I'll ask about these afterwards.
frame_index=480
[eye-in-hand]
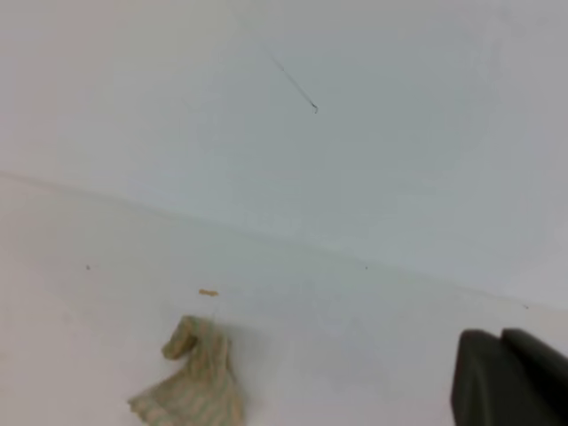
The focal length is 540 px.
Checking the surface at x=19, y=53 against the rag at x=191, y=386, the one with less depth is the rag at x=191, y=386.
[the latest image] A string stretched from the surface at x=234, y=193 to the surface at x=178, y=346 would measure 0.196 m.
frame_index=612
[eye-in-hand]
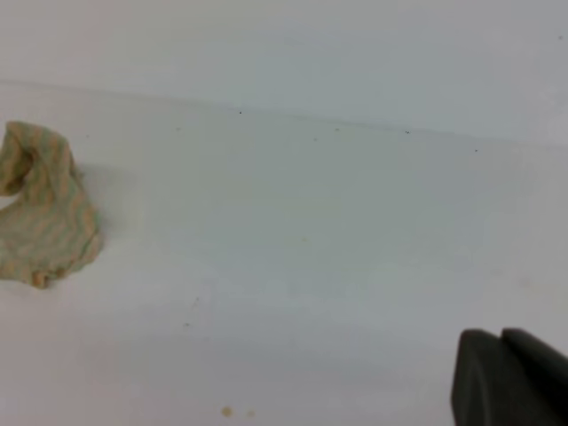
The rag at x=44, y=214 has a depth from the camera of 0.375 m.
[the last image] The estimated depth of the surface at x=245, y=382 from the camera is 0.279 m.
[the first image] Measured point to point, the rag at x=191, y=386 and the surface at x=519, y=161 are 0.359 m apart.
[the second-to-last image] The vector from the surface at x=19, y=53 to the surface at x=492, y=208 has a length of 0.530 m.
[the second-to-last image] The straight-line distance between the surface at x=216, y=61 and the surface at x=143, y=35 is 0.080 m.
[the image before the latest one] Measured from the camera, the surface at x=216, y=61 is 0.530 m away.
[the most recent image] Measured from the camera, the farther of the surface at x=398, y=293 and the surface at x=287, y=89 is the surface at x=287, y=89.
